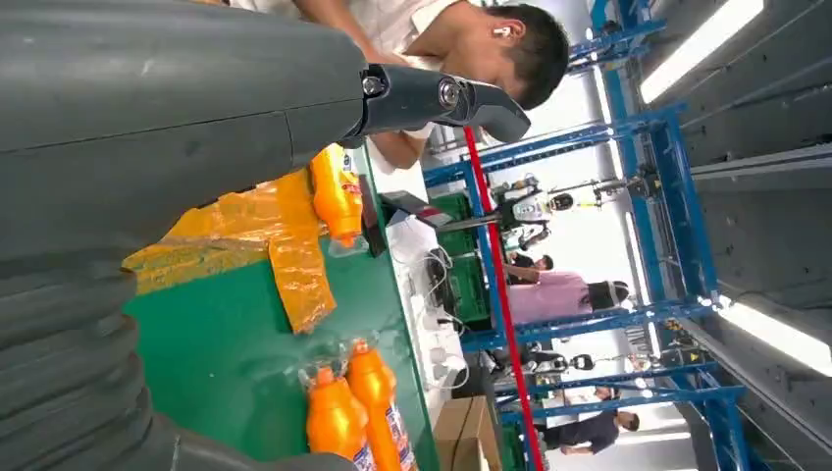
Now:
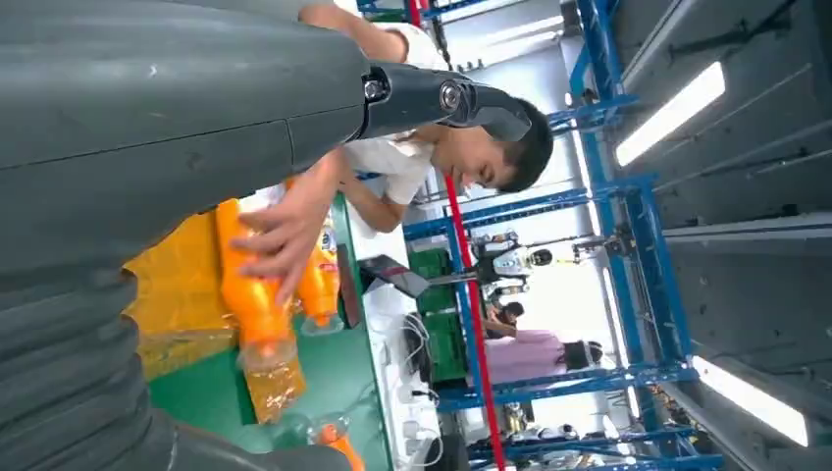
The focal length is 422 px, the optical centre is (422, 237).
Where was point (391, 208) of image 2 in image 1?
[409, 142]
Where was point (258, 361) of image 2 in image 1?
[289, 273]
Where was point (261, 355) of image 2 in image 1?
[291, 267]
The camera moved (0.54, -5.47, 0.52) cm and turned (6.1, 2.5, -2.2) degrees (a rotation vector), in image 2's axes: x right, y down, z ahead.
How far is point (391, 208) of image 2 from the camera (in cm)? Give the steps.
Same point in image 1: (409, 142)
Lens distortion: small
Without the rotation = (409, 142) rotated by (-6.1, -2.5, 2.2) degrees = (394, 187)
Shift in y = 187 − 208 = -21 px
Pixels from centre = 187 − 237 = -50 px
Depth = (focal length × move down − pixels from centre × move ahead) ÷ shift = (422 × (-5.47) − (-50) × 0.52) ÷ (-21) = (-2308.34 − (-26)) ÷ (-21) = -2282.34 ÷ (-21) = 108.7 cm
